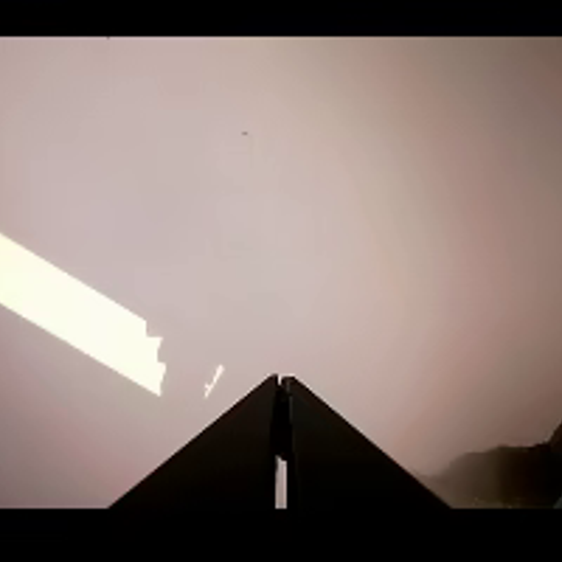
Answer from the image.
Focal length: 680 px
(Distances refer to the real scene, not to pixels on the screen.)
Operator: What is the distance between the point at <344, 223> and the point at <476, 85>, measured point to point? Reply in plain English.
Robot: Between the point at <344, 223> and the point at <476, 85>, the distance is 11.4 cm.
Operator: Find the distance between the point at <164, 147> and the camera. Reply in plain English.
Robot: The distance from the camera to the point at <164, 147> is 39.0 cm.
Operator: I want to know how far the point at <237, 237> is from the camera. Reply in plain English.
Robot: The point at <237, 237> lies at roughly 40.1 cm from the camera.
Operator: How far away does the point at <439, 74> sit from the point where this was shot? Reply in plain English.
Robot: The point at <439, 74> has a depth from the camera of 40.3 cm.
